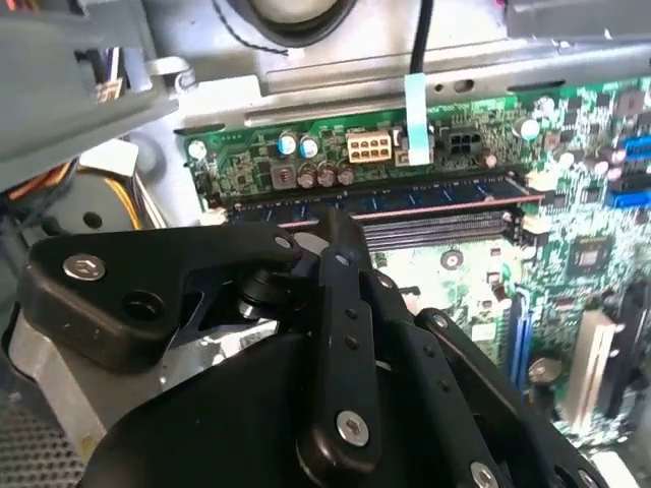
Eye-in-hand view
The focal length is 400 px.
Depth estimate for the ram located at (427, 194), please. roughly 175 millimeters
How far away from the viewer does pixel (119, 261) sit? roughly 75 millimeters
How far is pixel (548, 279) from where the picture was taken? roughly 218 millimeters
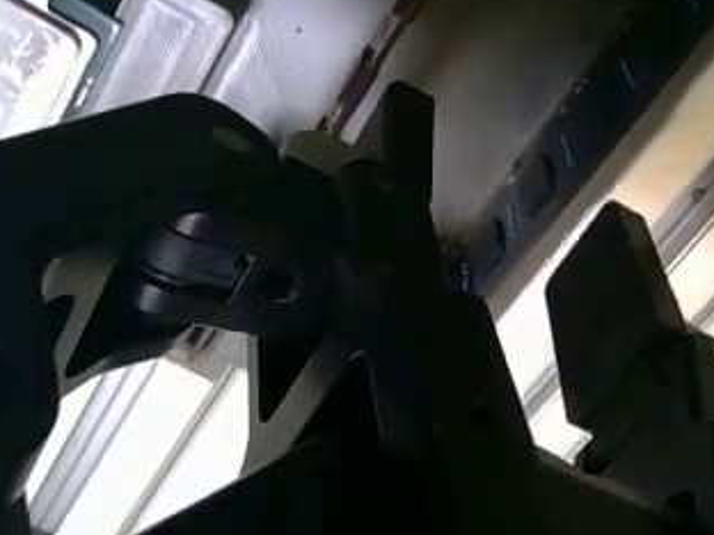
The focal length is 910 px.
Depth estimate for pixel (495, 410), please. roughly 83 millimeters
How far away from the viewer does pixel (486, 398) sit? roughly 84 millimeters
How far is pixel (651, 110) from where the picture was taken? roughly 134 millimeters
